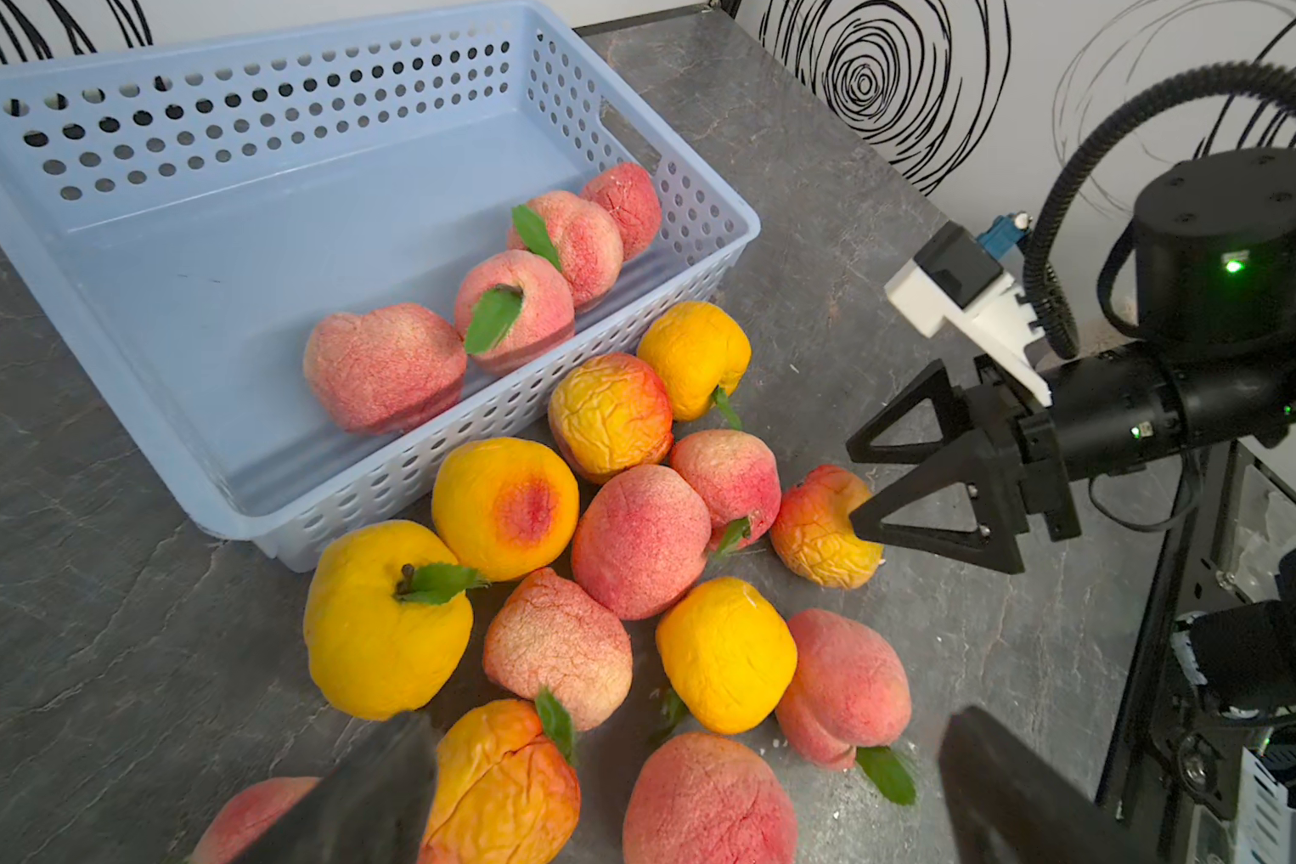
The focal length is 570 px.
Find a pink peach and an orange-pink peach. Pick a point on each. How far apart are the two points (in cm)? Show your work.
Pink peach: pixel (642, 527), depth: about 27.2 cm
Orange-pink peach: pixel (710, 824), depth: about 22.2 cm
Difference in the image plane: about 10.3 cm
Depth difference = 27.2 - 22.2 = 5.0 cm
Total distance = sqrt(difference in the image plane^2 + depth difference^2) = sqrt(10.3^2 + 5.0^2) = 11.4 cm
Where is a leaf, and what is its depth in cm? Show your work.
Position in the image: (495, 314)
Edge pixels: (483, 352), (505, 287)
Apparent size = sqrt((505 - 483)^2 + (352 - 287)^2) = 69 px
Real size: about 3.4 cm
Depth = focal length * real size / apparent size = 570 * 3.4 / 69 = 28.1 cm
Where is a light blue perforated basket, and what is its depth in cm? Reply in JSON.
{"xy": [217, 190], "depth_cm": 35.6}
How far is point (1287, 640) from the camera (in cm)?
37.6
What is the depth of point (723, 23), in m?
0.696
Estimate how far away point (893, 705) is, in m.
0.273
